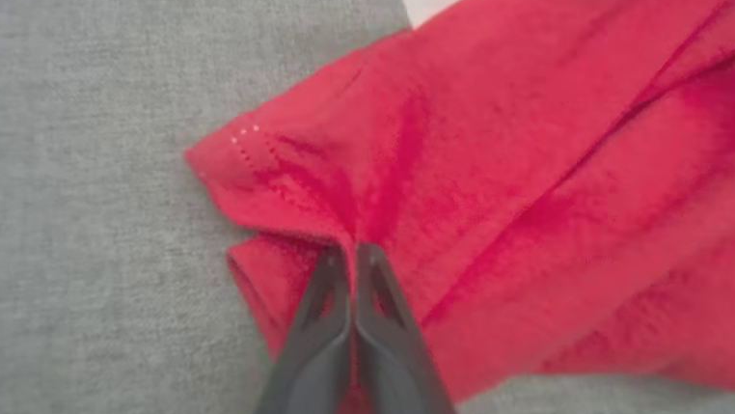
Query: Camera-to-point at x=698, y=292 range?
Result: It's about 4.3 inches away.
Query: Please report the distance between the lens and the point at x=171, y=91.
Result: The camera is 4.7 inches from the point at x=171, y=91.
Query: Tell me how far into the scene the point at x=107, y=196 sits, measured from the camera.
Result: Somewhere near 4.2 inches.
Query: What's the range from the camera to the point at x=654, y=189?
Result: The point at x=654, y=189 sits about 4.9 inches away.
